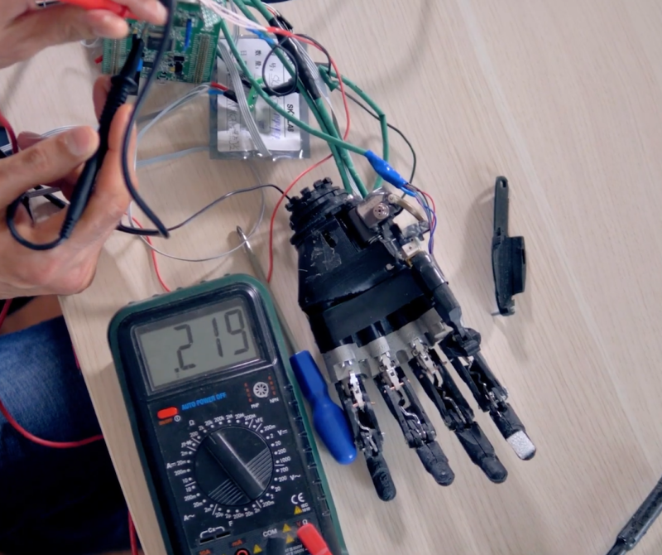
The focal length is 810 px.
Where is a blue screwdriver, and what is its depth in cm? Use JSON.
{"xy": [311, 382], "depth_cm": 50.0}
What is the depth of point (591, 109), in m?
0.555
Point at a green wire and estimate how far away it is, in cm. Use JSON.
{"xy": [279, 108], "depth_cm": 51.1}
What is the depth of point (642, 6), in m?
0.560
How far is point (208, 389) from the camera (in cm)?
48.1
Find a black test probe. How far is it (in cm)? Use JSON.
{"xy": [94, 161], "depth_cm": 42.7}
